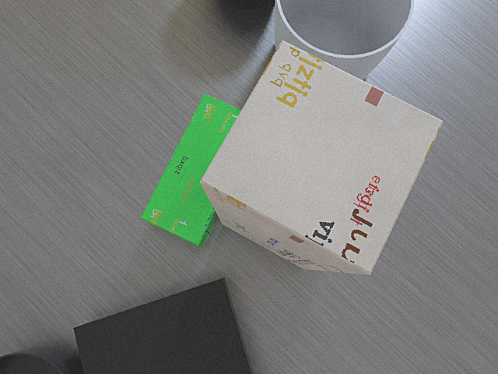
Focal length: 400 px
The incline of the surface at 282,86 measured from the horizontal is 0 deg.
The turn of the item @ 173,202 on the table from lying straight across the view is 65 deg.
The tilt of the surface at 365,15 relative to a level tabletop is 82 deg.
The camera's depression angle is 79 deg.
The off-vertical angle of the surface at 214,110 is 90 deg.
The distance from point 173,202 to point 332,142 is 15 cm.
